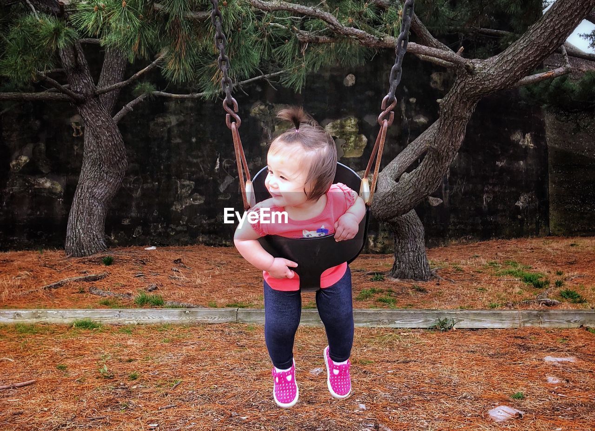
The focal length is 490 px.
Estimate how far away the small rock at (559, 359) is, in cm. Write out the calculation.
Edges: (543, 358), (575, 360)
True size ≈ 19.7 cm
Apparent size = sqrt((575 - 543)^2 + (360 - 358)^2) = 32 px
Depth = focal length * true size / apparent size = 490 * 19.7 / 32 = 301.7 cm
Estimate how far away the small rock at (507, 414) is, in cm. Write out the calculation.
Edges: (489, 417), (518, 409)
True size ≈ 14.5 cm
Apparent size = sqrt((518 - 489)^2 + (417 - 409)^2) = 30 px
Depth = focal length * true size / apparent size = 490 * 14.5 / 30 = 236.8 cm
